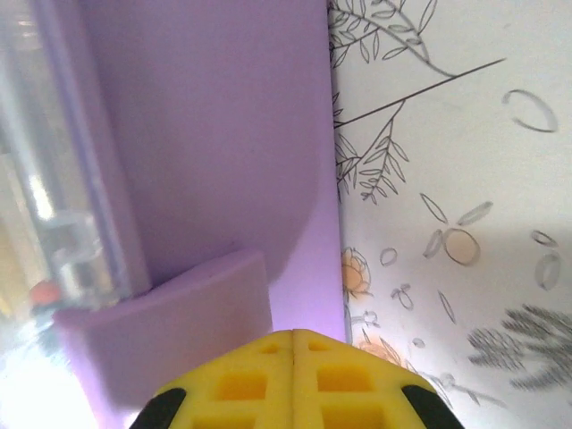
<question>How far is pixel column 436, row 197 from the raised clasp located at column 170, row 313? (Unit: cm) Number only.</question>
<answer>6.8</answer>
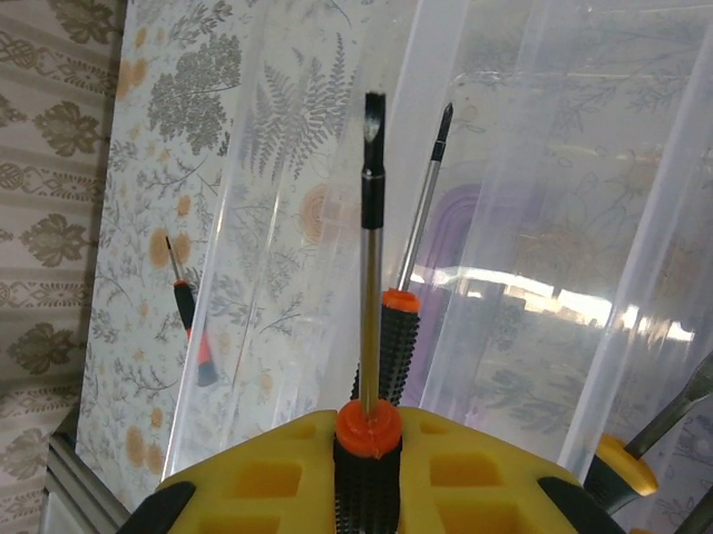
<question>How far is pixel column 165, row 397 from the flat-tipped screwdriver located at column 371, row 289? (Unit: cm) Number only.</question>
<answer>39.9</answer>
